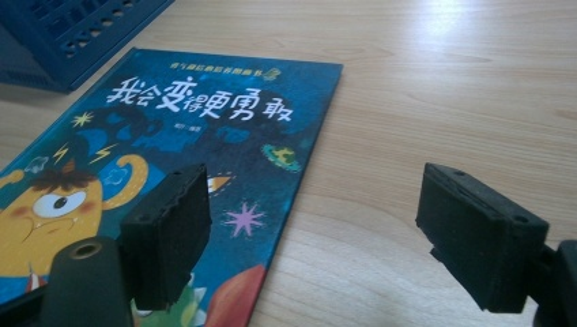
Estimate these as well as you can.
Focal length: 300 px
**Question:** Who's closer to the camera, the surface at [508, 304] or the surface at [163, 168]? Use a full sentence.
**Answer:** Comparing how far the surface at [508, 304] and the surface at [163, 168] are from the camera, the nearer is the surface at [508, 304].

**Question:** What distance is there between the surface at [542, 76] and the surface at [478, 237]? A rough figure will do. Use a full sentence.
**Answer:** The Euclidean distance from the surface at [542, 76] to the surface at [478, 237] measures 0.22 meters.

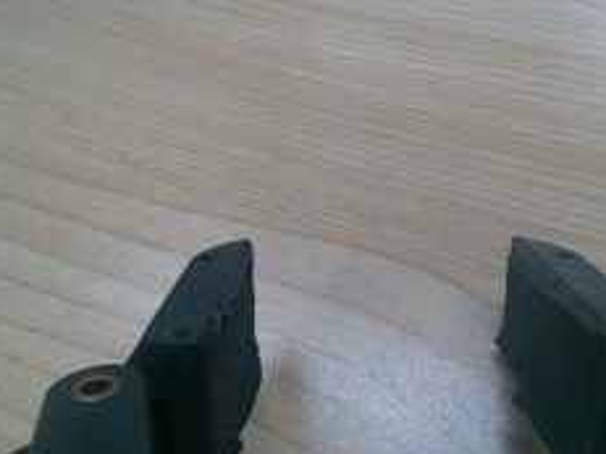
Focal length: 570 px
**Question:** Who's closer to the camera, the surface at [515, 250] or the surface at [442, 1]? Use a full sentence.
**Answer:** Comparing how far the surface at [515, 250] and the surface at [442, 1] are from the camera, the nearer is the surface at [515, 250].

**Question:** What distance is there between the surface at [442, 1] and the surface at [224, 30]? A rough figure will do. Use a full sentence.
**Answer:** The Euclidean distance from the surface at [442, 1] to the surface at [224, 30] measures 0.07 meters.

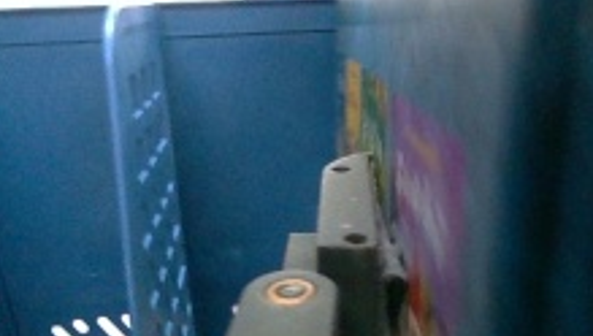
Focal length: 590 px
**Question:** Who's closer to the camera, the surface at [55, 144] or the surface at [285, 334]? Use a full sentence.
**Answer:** Comparing how far the surface at [55, 144] and the surface at [285, 334] are from the camera, the nearer is the surface at [285, 334].

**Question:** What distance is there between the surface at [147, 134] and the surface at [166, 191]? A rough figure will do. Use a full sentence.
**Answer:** The Euclidean distance from the surface at [147, 134] to the surface at [166, 191] measures 0.03 meters.

